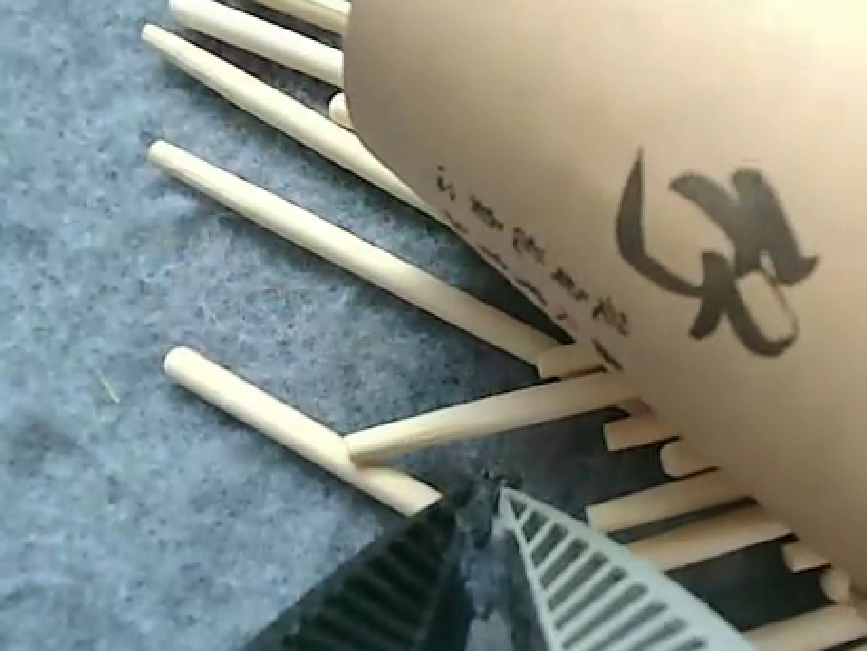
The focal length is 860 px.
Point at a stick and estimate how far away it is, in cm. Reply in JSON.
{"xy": [282, 217], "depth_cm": 14.0}
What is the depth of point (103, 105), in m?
0.146
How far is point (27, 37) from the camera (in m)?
0.148
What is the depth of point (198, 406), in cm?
13.9
